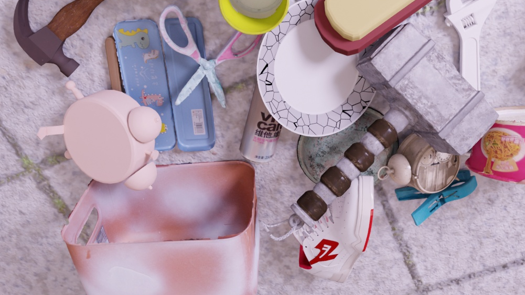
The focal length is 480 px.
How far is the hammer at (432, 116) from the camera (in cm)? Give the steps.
Opposite edges: (271, 237), (453, 66)
Real size parallel to the image plane ≈ 32.7 cm
Size in the image = √((453 - 271)² + (237 - 66)²) = 250 px
Depth = focal length · real size / size in the image = 480 · 32.7 / 250 = 62.8 cm
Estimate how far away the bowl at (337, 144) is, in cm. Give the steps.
Opposite edges: (296, 145), (397, 144)
Real size parallel to the image plane ≈ 15.4 cm
Size in the image = √((397 - 296)² + (145 - 144)²) = 101 px
Depth = focal length · real size / size in the image = 480 · 15.4 / 101 = 73.2 cm
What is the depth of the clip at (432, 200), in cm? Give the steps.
Opposite edges: (411, 215), (475, 176)
Real size parallel to the image plane ≈ 11.8 cm
Size in the image = √((475 - 411)² + (215 - 176)²) = 75 px
Depth = focal length · real size / size in the image = 480 · 11.8 / 75 = 75.5 cm
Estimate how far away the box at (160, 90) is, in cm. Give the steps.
Opposite edges: (150, 19), (167, 150)
Real size parallel to the image plane ≈ 19.4 cm
Size in the image = √((167 - 150)² + (150 - 19)²) = 132 px
Depth = focal length · real size / size in the image = 480 · 19.4 / 132 = 70.5 cm
